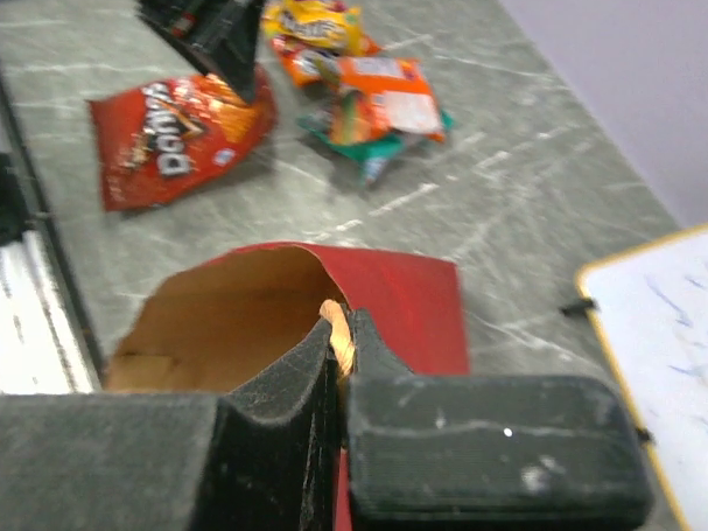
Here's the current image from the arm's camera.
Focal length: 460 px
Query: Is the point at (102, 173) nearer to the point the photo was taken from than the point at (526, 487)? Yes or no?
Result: No.
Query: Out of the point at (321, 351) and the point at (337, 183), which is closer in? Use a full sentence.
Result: Of the point at (321, 351) and the point at (337, 183), nearest the camera position is the point at (321, 351).
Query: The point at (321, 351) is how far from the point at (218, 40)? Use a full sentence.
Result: A string stretched from the point at (218, 40) to the point at (321, 351) would measure 33.8 centimetres.
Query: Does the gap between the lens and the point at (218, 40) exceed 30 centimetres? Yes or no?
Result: Yes.
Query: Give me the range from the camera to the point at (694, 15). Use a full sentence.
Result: From the lens, the point at (694, 15) is about 48.3 centimetres away.
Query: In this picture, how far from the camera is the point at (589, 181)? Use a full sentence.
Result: Along the camera's viewing axis, the point at (589, 181) is 60.8 centimetres out.
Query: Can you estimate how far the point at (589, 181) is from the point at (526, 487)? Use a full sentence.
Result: From the point at (526, 487) to the point at (589, 181) it is 66.8 centimetres.
